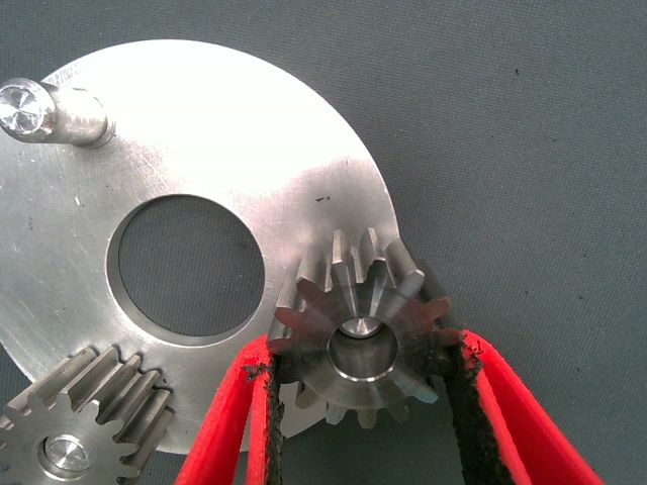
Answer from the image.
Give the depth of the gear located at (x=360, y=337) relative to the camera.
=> 8.9 cm.
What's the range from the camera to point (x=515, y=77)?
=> 11.3 cm.
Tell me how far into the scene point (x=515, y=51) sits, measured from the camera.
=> 11.1 cm.
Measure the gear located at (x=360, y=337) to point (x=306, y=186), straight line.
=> 4.8 cm.
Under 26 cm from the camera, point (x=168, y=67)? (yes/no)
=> Yes.
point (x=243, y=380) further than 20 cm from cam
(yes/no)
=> No.
